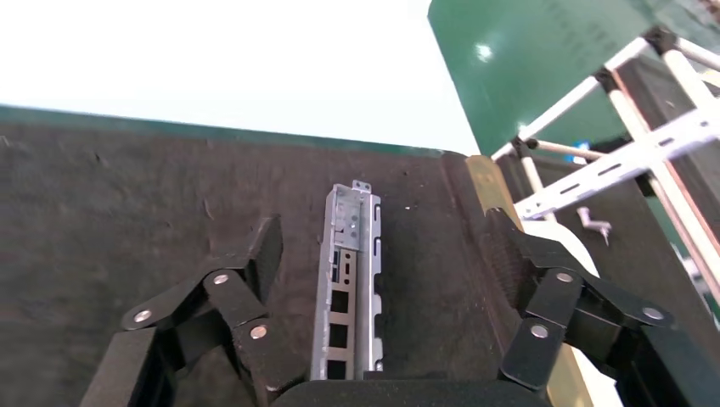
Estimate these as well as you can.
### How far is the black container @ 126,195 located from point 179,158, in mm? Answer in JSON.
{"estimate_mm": 39}

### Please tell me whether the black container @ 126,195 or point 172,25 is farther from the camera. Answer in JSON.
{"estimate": "point 172,25"}

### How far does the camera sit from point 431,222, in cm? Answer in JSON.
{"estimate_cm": 29.6}

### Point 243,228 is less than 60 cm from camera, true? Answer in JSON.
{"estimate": true}

